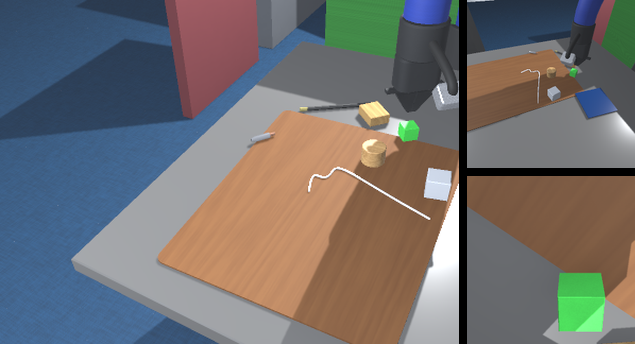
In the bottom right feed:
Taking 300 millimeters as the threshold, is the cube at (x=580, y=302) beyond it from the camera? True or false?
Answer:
false
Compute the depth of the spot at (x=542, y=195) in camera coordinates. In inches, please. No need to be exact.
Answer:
It's about 5 inches away.
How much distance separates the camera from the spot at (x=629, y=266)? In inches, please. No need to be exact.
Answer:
I'd estimate 6 inches.
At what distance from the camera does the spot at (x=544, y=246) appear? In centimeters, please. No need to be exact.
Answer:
Maybe 14 centimeters.
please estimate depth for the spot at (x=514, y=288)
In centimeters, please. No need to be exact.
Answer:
16 centimeters from the camera.
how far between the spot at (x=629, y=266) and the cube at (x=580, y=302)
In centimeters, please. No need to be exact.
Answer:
approx 4 centimeters
